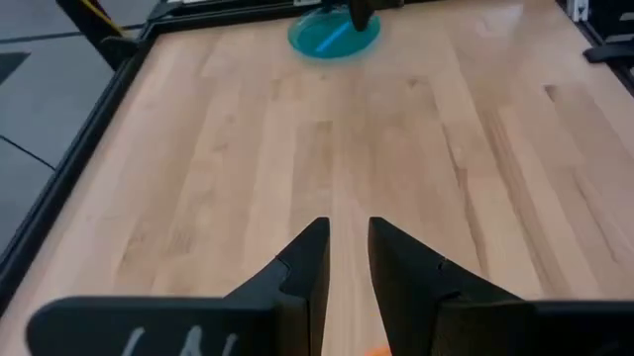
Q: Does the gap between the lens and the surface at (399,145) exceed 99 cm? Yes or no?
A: no
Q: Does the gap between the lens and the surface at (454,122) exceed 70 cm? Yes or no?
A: no
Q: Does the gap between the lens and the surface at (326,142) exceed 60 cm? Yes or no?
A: no
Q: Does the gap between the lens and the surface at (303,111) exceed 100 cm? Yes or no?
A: no
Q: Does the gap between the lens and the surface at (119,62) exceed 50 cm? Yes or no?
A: yes
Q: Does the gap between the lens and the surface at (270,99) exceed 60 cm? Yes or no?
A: no
